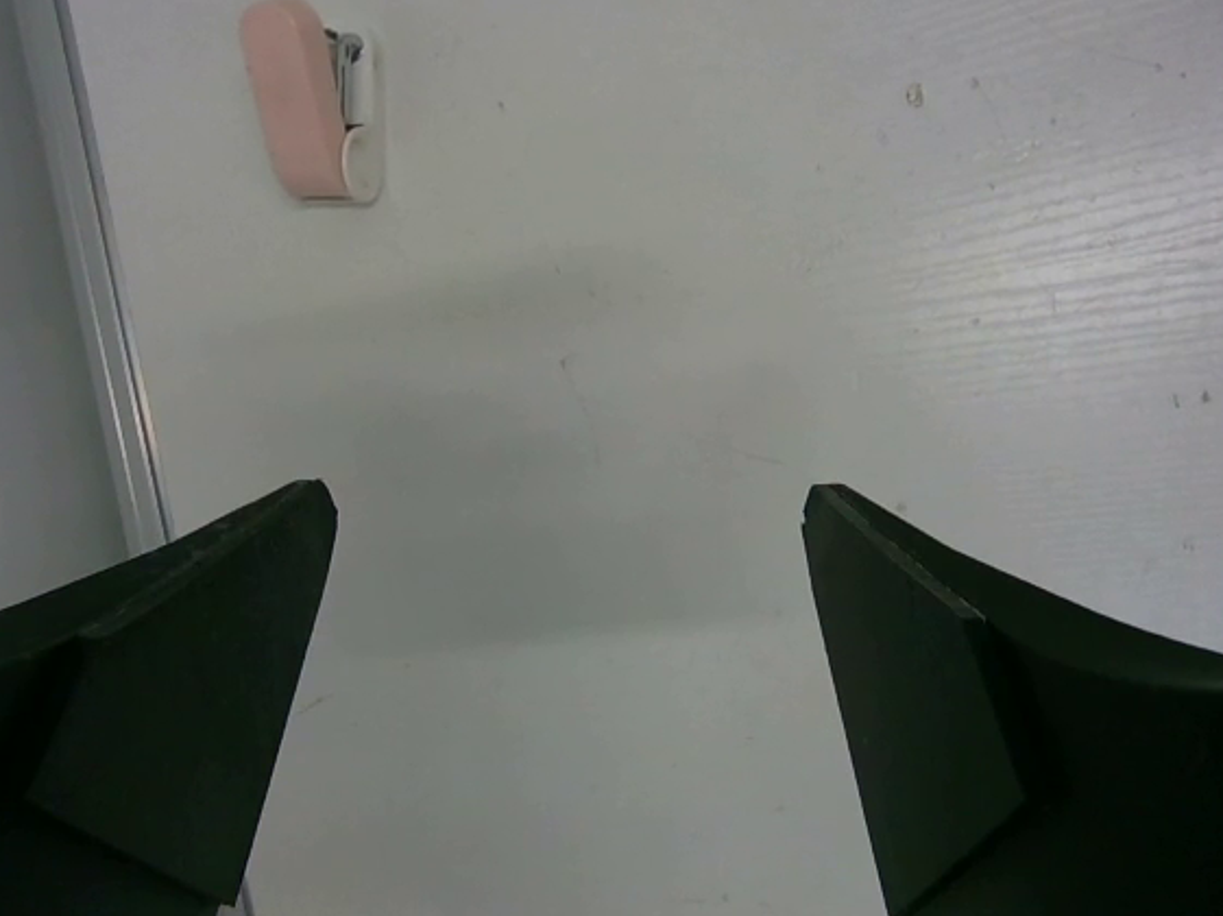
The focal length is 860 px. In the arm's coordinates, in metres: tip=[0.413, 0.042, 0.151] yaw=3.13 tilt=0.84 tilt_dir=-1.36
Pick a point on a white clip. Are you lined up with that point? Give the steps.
White clip: at (310, 97)
Going straight down, the gripper lands at: (684, 426)
Error right in the picture: about -0.113 m
Error up in the picture: about 0.107 m
Picture right, in the arm's axes = (cos(yaw), sin(yaw)) = (cos(3.13), sin(3.13)) = (-1.000, 0.012)
Picture up, in the arm's axes = (-sin(yaw), cos(yaw)) = (-0.012, -1.000)
Move = error right * picture right + error up * picture up = -0.113 * (-1.000, 0.012) + 0.107 * (-0.012, -1.000) = (0.112, -0.108) m
New position = tip + move = (0.413, 0.042) + (0.112, -0.108) = (0.525, -0.066) m
Distance to move = sqrt(0.112^2 + (-0.108)^2) = 0.156 m
Lined up (within 0.02 m)? 0.156 >= 0.02, so no
